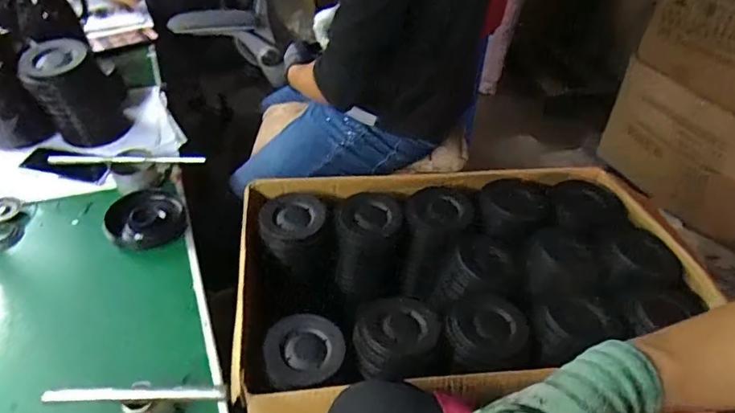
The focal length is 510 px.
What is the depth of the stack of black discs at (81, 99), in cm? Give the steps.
Endpoints: (41, 41), (116, 140)
Real size: about 23.3 cm
Apparent size = sqrt((116 - 41)^2 + (140 - 41)^2) = 124 px
Depth = focal length * real size / apparent size = 510 * 23.3 / 124 = 95.8 cm
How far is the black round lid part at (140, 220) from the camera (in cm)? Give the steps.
Endpoints: (103, 221), (187, 221)
Real size: about 13.8 cm
Apparent size = 187 - 103 = 84 px
Depth = focal length * real size / apparent size = 510 * 13.8 / 84 = 83.8 cm
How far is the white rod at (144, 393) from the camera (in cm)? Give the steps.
Endpoints: (41, 395), (226, 392)
Real size: about 20.9 cm
Apparent size = sqrt((226 - 41)^2 + (395 - 392)^2) = 185 px
Depth = focal length * real size / apparent size = 510 * 20.9 / 185 = 57.6 cm
